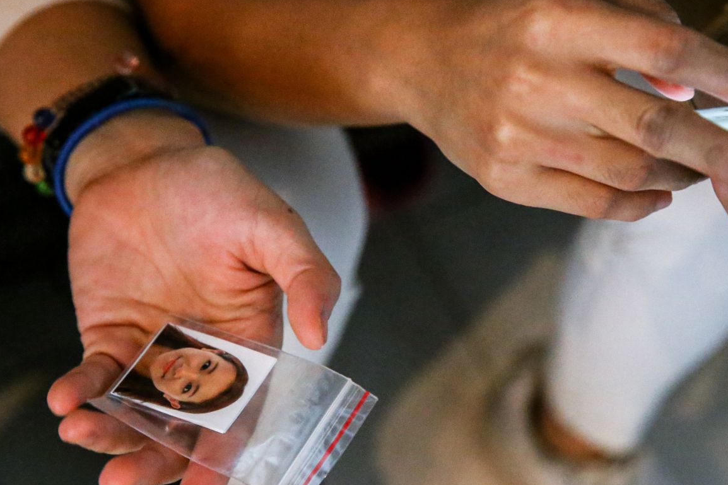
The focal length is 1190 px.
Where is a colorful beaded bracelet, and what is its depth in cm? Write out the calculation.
Position in the image: (83, 120)
Edge pixels: (22, 162), (153, 82)
Size in pixels = √((153 - 22)² + (162 - 82)²) = 153 px
Physical size ≈ 6.1 cm
Depth = focal length × physical size / size in pixels = 1190 × 6.1 / 153 = 47.4 cm
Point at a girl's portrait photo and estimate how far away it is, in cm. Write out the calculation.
Position in the image: (195, 376)
Edge pixels: (123, 376), (264, 378)
Size in pixels = √((264 - 123)² + (378 - 376)²) = 141 px
Physical size ≈ 4.9 cm
Depth = focal length × physical size / size in pixels = 1190 × 4.9 / 141 = 41.4 cm
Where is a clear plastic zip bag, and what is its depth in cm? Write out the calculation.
Position in the image: (241, 409)
Edge pixels: (124, 373), (347, 444)
Size in pixels = √((347 - 124)² + (444 - 373)²) = 234 px
Physical size ≈ 8.0 cm
Depth = focal length × physical size / size in pixels = 1190 × 8.0 / 234 = 40.7 cm
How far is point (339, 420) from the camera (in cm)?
40.3
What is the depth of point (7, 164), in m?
0.66
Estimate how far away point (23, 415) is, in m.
0.65
